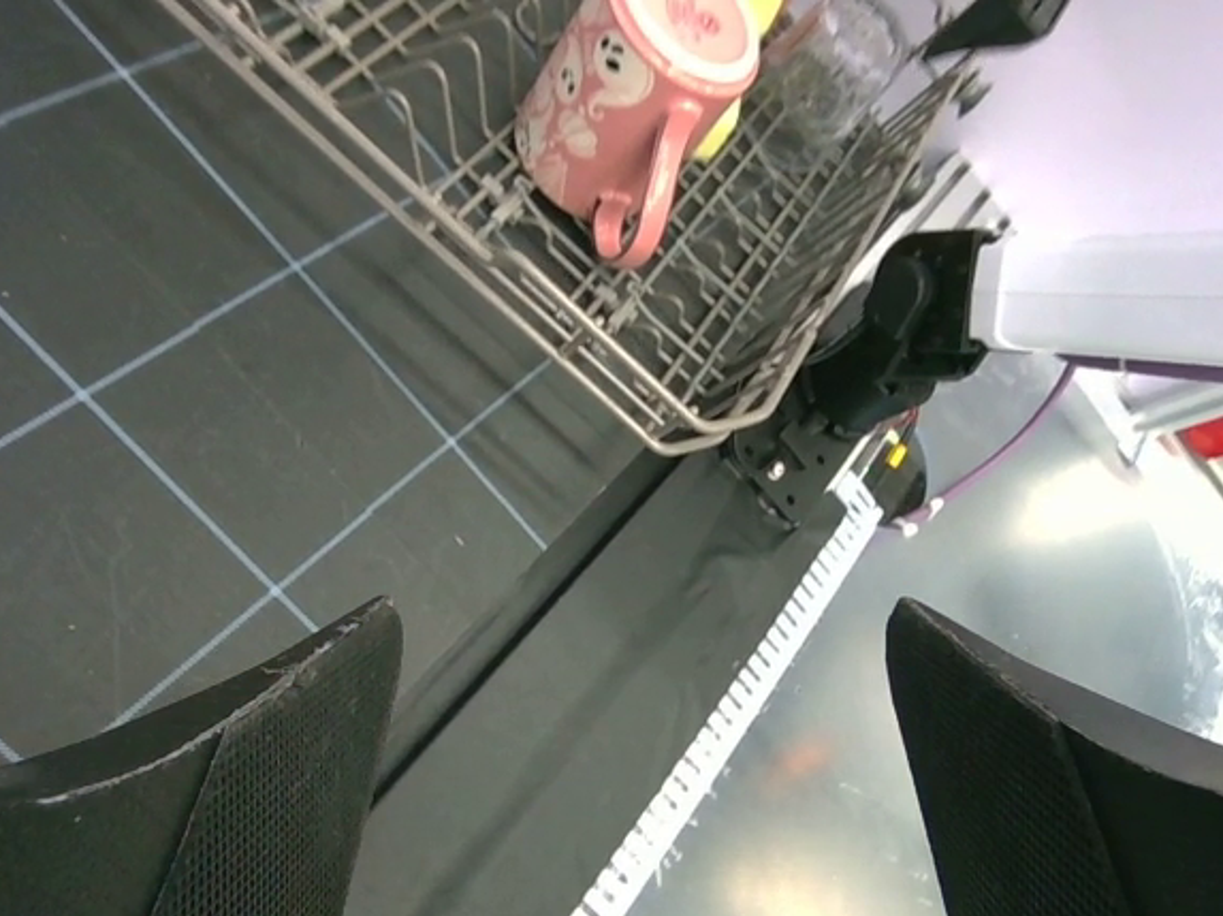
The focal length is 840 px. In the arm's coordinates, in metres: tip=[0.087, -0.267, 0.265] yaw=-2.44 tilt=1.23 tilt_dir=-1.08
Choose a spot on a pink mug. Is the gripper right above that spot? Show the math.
Pink mug: at (643, 75)
Going straight down, the gripper lands at: (346, 711)
Error right in the image: about 0.077 m
Error up in the image: about 0.275 m
Image right, in the arm's axes = (cos(yaw), sin(yaw)) = (cos(-2.44), sin(-2.44)) = (-0.764, -0.645)
Image up, in the arm's axes = (-sin(yaw), cos(yaw)) = (0.645, -0.764)
Move = error right * image right + error up * image up = 0.077 * (-0.764, -0.645) + 0.275 * (0.645, -0.764) = (0.119, -0.260) m
Goal = tip + move = (0.087, -0.267) + (0.119, -0.260) = (0.206, -0.527) m
Distance to move = sqrt(0.119^2 + (-0.260)^2) = 0.286 m
Lined up (within 0.02 m)? 0.286 >= 0.02, so no
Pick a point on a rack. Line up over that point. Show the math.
Rack: at (690, 342)
Going straight down, the gripper lands at: (346, 711)
Error right in the image: about 0.170 m
Error up in the image: about 0.215 m
Image right, in the arm's axes = (cos(yaw), sin(yaw)) = (cos(-2.44), sin(-2.44)) = (-0.764, -0.645)
Image up, in the arm's axes = (-sin(yaw), cos(yaw)) = (0.645, -0.764)
Move = error right * image right + error up * image up = 0.170 * (-0.764, -0.645) + 0.215 * (0.645, -0.764) = (0.009, -0.274) m
Goal = tip + move = (0.087, -0.267) + (0.009, -0.274) = (0.096, -0.541) m
Distance to move = sqrt(0.009^2 + (-0.274)^2) = 0.274 m
Lined up already (within 0.02 m)? 0.274 >= 0.02, so no
